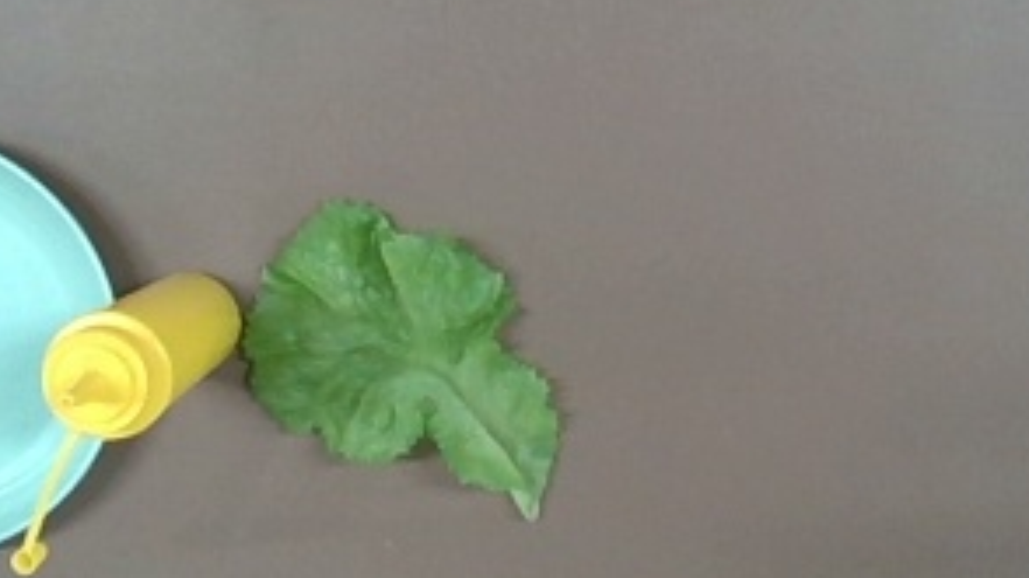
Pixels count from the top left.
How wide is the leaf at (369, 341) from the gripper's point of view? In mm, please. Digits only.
142
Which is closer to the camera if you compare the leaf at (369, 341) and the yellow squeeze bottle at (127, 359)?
yellow squeeze bottle
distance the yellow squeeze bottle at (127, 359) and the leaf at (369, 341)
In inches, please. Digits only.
6.2
